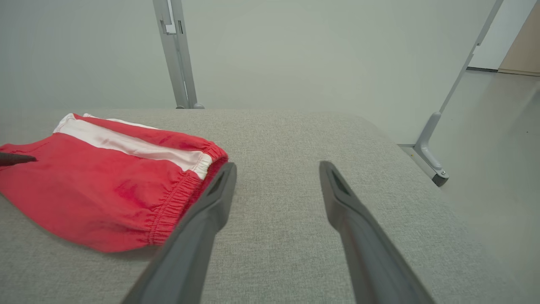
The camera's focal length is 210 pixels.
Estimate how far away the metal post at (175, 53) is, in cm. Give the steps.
Actual span: about 7.1 cm
Edge pixels: (165, 56), (188, 51)
Span in the image = sqrt((188 - 165)^2 + (56 - 51)^2) = 24 px
Depth = focal length * actual span / span in the image = 210 * 7.1 / 24 = 62.1 cm
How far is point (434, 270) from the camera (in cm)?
20.2
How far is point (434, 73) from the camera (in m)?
0.72
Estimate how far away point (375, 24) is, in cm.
60.9
